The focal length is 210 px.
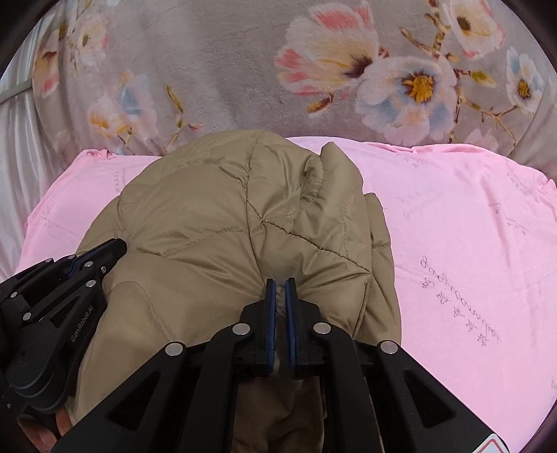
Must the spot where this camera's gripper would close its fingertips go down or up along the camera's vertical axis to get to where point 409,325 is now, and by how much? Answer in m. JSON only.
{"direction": "down", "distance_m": 0.033}

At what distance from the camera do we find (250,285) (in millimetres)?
119

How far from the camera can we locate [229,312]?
0.105 metres

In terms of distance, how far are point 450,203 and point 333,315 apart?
25.4cm

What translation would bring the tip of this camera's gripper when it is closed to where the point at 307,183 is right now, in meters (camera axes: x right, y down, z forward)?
(0.019, -0.072, 0.022)

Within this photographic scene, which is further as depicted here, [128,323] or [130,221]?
[130,221]

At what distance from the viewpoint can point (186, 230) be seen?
0.419 feet

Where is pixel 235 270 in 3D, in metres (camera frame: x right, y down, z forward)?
(-0.025, 0.021, 0.121)

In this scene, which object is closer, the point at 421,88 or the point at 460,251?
the point at 460,251

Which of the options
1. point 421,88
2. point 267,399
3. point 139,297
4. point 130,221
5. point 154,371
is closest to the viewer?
point 154,371

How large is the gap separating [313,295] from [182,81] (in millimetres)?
430

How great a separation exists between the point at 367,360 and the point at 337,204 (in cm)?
9.5

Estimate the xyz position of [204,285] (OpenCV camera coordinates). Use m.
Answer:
(-0.041, 0.028, 0.110)

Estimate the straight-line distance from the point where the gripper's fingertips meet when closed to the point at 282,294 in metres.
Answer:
0.014

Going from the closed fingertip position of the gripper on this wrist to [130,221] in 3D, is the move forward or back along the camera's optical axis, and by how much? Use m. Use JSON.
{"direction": "forward", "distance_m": 0.020}

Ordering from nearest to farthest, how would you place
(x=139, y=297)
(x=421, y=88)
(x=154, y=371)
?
1. (x=154, y=371)
2. (x=139, y=297)
3. (x=421, y=88)

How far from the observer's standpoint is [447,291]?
0.142m

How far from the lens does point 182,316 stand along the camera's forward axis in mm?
93

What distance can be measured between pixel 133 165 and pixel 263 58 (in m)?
0.348

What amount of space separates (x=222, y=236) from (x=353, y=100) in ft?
1.143

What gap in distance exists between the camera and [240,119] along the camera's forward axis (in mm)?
375

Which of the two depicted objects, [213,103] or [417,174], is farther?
[213,103]

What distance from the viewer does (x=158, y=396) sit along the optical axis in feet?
0.132

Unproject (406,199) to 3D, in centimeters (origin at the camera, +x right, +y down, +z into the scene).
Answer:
(15.6, -4.2, 23.3)

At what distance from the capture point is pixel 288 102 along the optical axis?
340 mm

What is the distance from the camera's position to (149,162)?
40.1 centimetres

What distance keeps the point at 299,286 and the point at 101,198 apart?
15.78 inches
